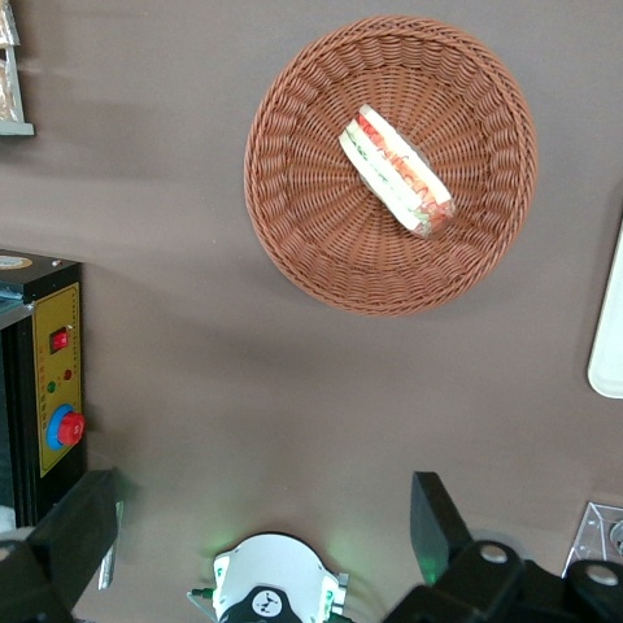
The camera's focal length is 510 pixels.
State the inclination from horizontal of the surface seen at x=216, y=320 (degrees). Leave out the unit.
0
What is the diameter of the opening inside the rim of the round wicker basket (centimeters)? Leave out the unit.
27.7
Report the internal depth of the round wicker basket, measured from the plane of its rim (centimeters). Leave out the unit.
4.8
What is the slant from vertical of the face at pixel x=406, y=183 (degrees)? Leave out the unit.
48
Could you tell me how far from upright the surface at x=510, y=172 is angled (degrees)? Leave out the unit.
28
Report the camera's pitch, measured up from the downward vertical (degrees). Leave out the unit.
18
